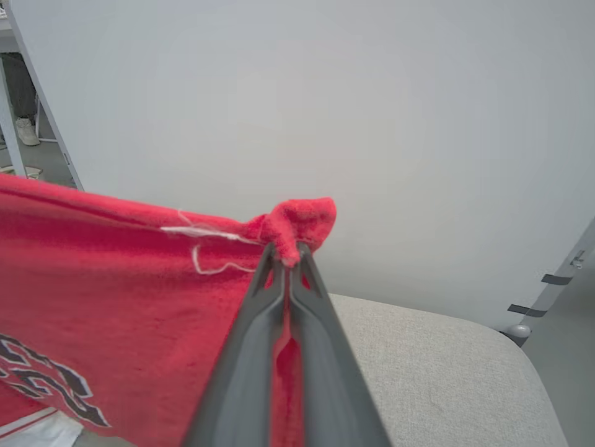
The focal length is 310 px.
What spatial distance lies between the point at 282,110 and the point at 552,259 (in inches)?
21.62

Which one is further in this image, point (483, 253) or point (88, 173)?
point (88, 173)

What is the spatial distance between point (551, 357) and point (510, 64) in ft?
3.233

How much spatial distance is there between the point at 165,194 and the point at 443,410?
700 millimetres

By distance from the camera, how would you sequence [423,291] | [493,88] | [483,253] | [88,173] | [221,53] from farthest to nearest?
[88,173]
[423,291]
[483,253]
[221,53]
[493,88]

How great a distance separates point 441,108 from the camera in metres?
0.475

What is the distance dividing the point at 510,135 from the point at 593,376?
933 millimetres

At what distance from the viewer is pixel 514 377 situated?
0.444m

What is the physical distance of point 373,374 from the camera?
412 mm

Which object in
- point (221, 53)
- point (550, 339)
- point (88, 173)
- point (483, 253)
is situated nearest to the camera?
point (221, 53)

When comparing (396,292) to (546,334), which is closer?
(396,292)

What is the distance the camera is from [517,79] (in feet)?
1.402

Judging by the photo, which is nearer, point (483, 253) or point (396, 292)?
point (483, 253)

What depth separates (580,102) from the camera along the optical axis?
0.421 metres

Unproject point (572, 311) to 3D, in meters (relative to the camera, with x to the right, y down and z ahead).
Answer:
(1.001, 0.319, 1.137)

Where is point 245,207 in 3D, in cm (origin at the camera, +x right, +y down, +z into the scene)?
(-12.1, -3.7, 69.4)

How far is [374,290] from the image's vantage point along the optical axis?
717 millimetres

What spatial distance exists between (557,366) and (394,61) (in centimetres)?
105.2

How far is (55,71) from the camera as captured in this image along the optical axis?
0.639 meters

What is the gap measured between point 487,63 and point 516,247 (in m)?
0.325

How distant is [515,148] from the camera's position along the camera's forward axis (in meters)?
0.477

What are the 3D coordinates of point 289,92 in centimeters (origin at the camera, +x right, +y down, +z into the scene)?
(-1.4, -22.7, 52.5)

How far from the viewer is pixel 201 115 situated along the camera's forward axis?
599 mm
